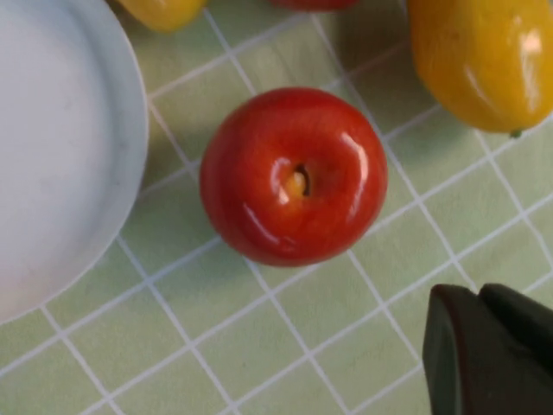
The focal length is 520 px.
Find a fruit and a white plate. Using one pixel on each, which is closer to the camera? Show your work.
Fruit: pixel (295, 172), depth ~ 20.4 cm
White plate: pixel (73, 112), depth ~ 25.2 cm
Compare the depths: 20.4 < 25.2
Closer: fruit
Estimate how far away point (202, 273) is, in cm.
26.6
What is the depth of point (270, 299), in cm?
27.3
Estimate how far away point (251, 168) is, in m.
0.201
